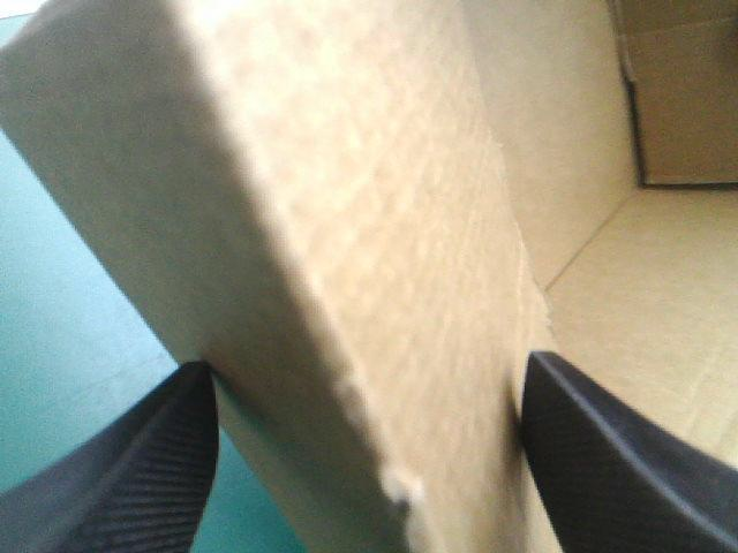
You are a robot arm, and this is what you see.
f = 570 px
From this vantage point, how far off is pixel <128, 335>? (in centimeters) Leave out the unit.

38.7

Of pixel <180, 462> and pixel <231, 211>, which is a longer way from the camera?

pixel <180, 462>

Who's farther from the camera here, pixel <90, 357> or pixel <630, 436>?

pixel <90, 357>

